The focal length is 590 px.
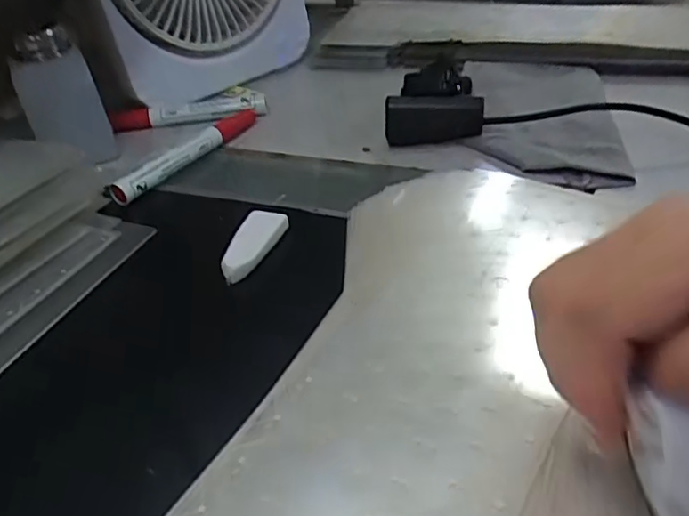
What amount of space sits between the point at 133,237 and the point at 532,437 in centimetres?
26.4

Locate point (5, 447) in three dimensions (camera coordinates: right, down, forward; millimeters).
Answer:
(-209, 117, 366)

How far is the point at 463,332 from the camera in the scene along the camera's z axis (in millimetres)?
270

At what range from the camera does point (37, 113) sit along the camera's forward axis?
424 mm

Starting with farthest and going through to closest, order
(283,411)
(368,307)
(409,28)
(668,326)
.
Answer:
(409,28), (368,307), (283,411), (668,326)

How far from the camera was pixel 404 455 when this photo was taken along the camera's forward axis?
0.739 feet

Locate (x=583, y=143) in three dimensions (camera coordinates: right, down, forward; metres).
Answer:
(0.164, -0.078, 0.407)

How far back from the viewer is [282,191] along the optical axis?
39.8 centimetres

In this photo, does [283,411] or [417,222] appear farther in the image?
[417,222]

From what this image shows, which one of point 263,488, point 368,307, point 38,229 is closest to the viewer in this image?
point 263,488

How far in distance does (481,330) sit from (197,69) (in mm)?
384

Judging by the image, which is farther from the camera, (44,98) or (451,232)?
(44,98)

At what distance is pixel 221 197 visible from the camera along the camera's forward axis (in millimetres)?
404

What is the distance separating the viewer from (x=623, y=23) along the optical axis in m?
0.59

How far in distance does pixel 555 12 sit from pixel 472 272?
0.42m

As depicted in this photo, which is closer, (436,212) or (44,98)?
(436,212)

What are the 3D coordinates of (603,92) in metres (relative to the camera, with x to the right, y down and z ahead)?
(0.220, -0.141, 0.505)

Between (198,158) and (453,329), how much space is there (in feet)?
0.83

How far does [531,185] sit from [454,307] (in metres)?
0.13

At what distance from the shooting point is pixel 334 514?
212mm

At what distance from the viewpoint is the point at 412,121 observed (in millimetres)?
427

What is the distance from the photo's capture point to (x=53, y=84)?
0.42 meters

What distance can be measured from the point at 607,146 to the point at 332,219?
195mm
